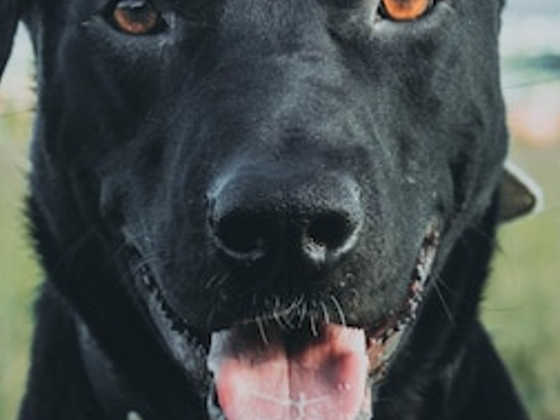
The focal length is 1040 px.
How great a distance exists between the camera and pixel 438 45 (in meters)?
2.38

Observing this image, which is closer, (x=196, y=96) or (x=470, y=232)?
(x=196, y=96)

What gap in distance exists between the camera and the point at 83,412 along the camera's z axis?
2.34 m

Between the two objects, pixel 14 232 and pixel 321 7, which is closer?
pixel 321 7

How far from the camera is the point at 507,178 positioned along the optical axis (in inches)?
117

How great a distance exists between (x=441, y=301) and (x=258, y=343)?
0.54 metres

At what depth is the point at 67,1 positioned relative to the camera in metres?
2.59

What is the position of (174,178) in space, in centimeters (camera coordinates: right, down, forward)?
(-22, -6, 210)

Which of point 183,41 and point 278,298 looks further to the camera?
point 183,41

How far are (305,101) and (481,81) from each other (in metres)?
0.67

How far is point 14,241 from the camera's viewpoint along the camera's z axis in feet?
23.3

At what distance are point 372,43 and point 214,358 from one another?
2.56 ft

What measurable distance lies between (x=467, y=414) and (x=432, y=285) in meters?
0.34

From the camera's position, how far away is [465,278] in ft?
8.41

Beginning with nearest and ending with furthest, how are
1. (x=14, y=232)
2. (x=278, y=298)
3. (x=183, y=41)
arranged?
(x=278, y=298) < (x=183, y=41) < (x=14, y=232)

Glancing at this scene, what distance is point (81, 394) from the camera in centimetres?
237

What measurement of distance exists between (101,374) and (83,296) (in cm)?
21

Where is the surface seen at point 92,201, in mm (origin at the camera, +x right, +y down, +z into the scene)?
(-456, -22, 2505)

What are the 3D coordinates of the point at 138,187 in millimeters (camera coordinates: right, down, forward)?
(-313, -50, 2290)

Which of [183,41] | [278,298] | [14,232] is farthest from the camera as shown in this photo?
[14,232]

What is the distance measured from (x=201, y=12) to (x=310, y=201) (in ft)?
2.41

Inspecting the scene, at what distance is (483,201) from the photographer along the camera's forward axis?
8.55 ft

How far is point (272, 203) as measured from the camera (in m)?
1.77
